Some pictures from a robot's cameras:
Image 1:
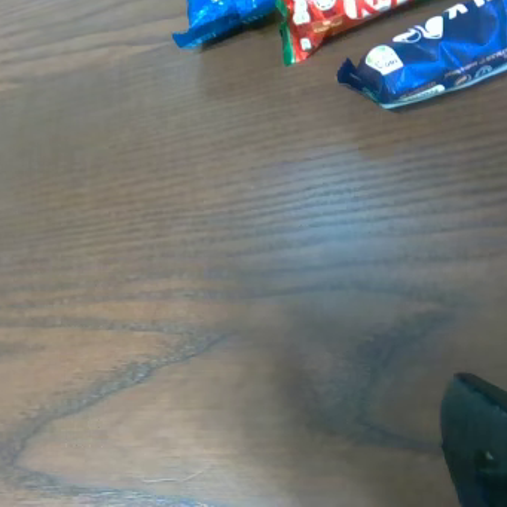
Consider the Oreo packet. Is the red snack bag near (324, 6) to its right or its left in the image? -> right
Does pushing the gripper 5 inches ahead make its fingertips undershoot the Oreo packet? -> yes
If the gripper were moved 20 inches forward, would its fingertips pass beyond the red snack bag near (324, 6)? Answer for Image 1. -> yes
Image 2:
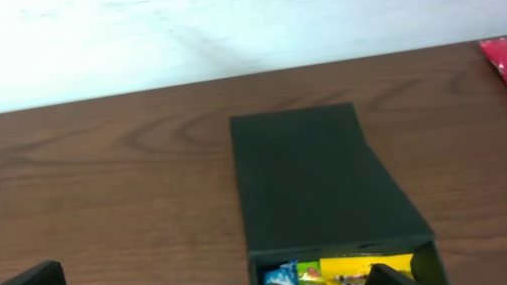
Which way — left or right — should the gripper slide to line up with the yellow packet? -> right
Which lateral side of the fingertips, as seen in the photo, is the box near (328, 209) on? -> right
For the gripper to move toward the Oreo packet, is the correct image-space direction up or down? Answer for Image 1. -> up
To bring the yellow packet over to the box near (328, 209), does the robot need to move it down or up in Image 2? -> up
